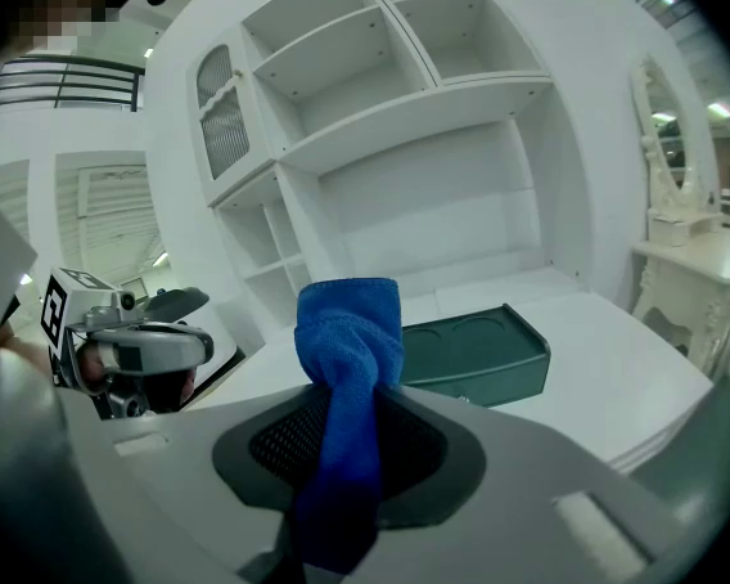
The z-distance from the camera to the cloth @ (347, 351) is 10.8cm.
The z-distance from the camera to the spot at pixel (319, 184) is 62.2cm.
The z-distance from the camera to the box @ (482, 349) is 24.7cm.
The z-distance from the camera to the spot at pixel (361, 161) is 59.2cm.
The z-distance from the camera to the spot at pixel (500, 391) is 20.7cm.
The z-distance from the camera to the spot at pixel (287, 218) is 71.6cm.
